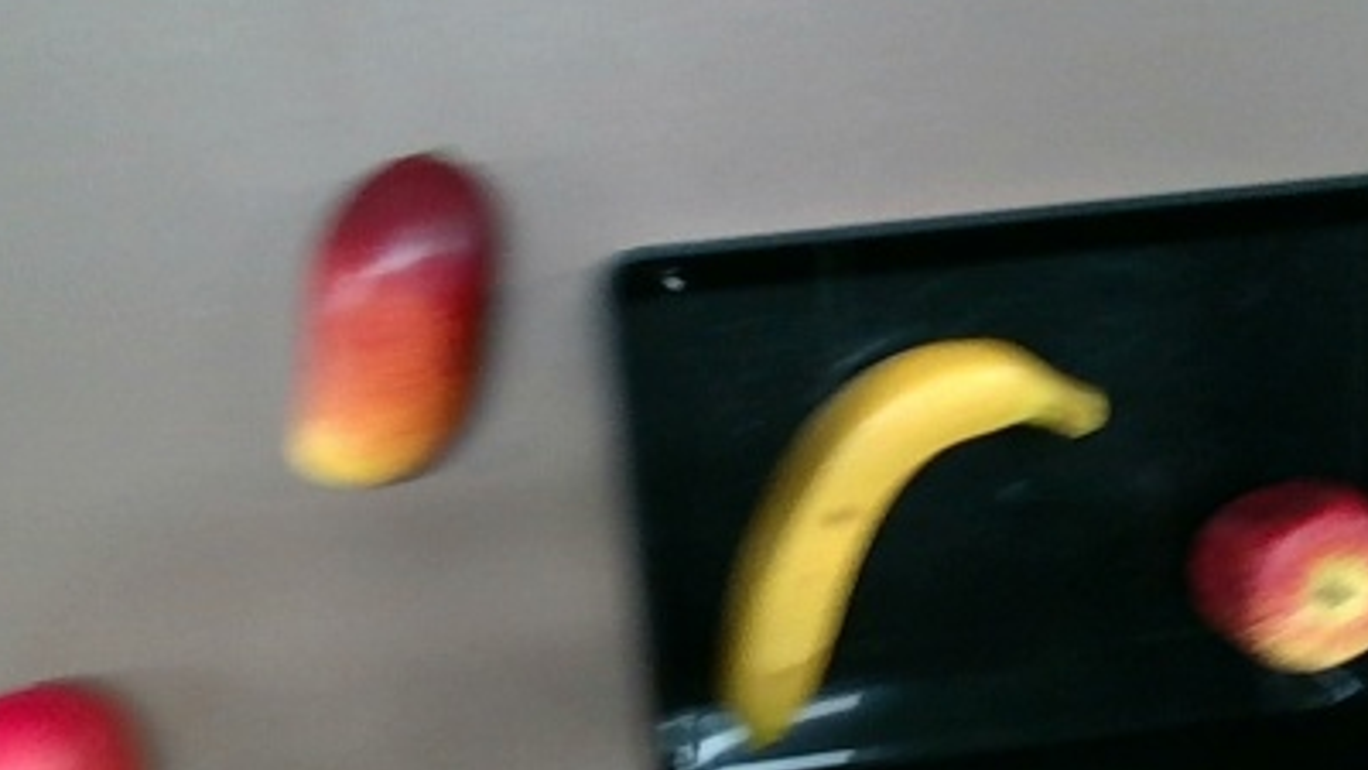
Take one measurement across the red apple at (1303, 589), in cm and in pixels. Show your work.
Physical size ≈ 7.1 cm
Edges: (1303, 480), (1303, 669)
Size in the image = 669 - 480 = 189 px
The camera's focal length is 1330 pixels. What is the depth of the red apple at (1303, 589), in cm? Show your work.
Depth = focal length * physical size / size in the image = 1330 * 7.1 / 189 = 50.0 cm
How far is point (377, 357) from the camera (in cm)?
45.4
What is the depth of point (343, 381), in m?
0.458
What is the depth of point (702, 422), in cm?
52.0
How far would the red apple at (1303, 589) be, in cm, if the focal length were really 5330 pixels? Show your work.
Depth = focal length * physical size / size in the image = 5330 * 7.1 / 189 = 200.2 cm
